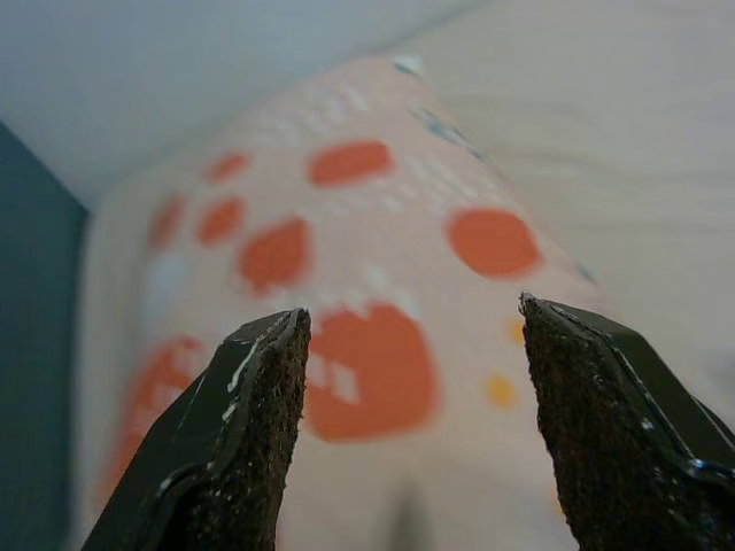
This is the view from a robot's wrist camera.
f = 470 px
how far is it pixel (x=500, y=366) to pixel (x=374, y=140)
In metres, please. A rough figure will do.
0.20 m

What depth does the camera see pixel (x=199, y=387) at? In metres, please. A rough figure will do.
0.07 m

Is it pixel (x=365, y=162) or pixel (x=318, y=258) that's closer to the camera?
pixel (x=318, y=258)

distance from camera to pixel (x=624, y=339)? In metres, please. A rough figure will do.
0.08 m

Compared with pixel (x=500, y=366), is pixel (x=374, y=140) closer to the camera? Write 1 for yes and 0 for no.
0

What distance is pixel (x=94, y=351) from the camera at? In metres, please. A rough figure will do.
0.54 m

